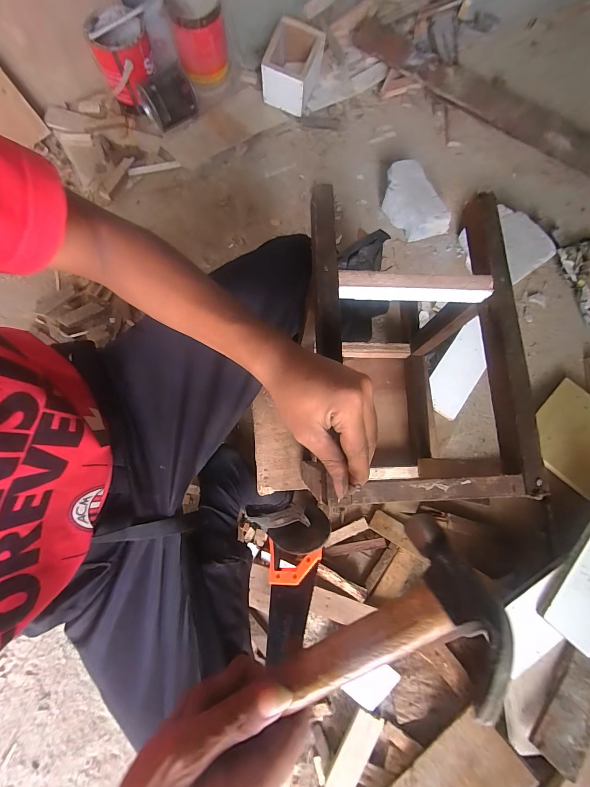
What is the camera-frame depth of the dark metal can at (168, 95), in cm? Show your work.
Edges: (153, 74), (179, 125)
True size across the view ≈ 16.1 cm
Size in the image = √((179 − 153)² + (125 − 74)²) = 57 px
Focal length ≈ 310 px
Depth = focal length × true size ÷ size in the image = 310 × 16.1 ÷ 57 = 87.6 cm
